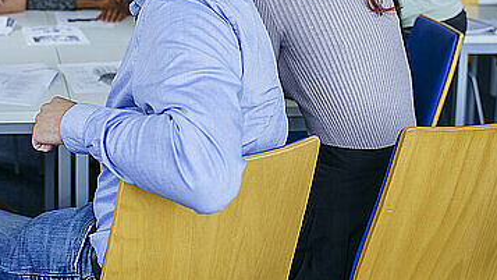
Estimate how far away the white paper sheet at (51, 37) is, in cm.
289.8
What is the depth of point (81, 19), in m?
3.38
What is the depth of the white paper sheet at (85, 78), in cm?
222.3
